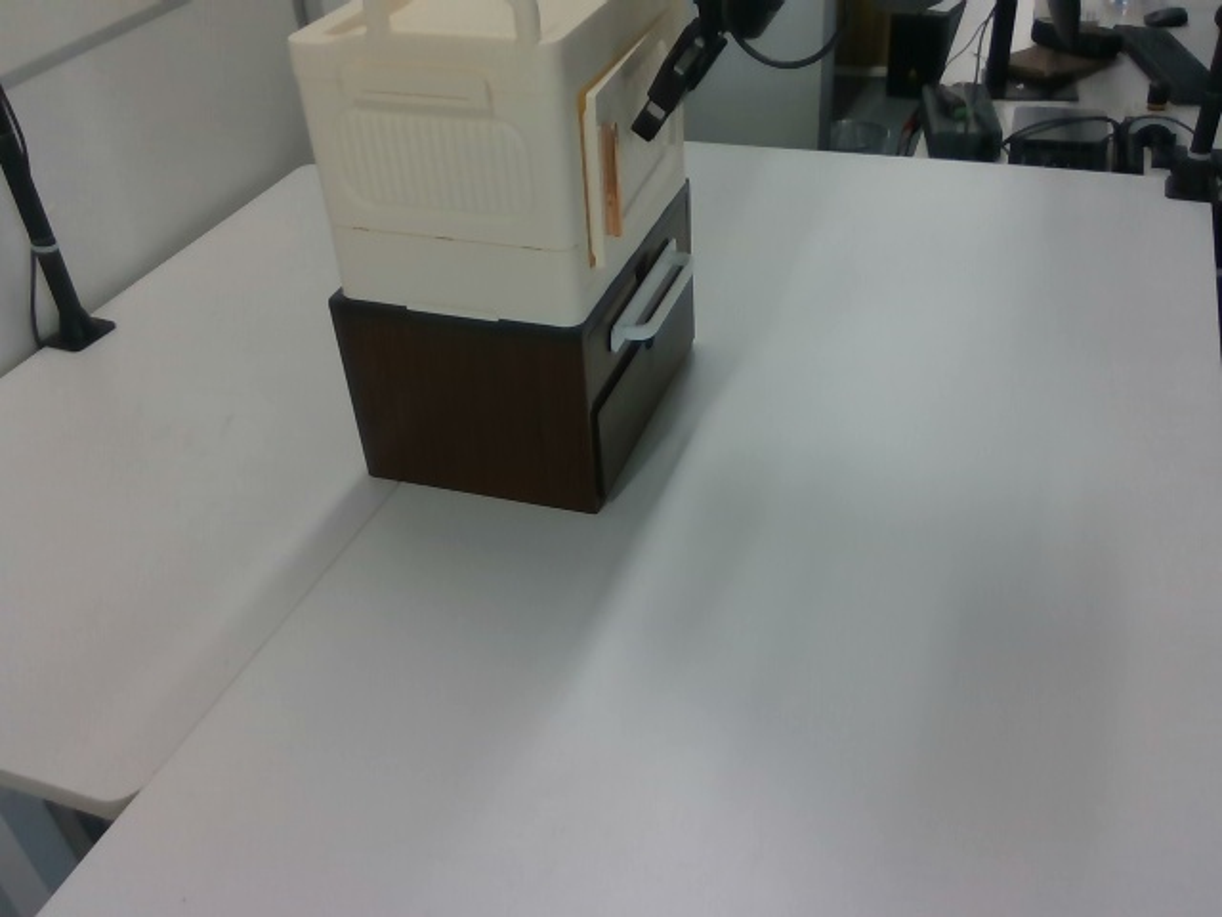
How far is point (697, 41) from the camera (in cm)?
94.7
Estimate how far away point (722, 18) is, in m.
0.931
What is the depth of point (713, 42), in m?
0.945
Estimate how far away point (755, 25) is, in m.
0.939
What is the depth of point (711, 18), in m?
0.933
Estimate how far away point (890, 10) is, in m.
0.821
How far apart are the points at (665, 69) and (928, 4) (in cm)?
22.5
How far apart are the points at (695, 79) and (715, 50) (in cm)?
2.9
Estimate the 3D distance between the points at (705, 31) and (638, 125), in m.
0.114
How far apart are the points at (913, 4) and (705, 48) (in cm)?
19.3
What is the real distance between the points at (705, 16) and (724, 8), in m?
0.017
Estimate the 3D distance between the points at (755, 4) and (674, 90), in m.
0.092
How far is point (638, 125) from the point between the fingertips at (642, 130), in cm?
1.7
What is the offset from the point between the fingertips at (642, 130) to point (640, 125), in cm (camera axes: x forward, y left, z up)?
-1.7, 0.2, 0.0
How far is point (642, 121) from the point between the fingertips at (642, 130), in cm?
2.0
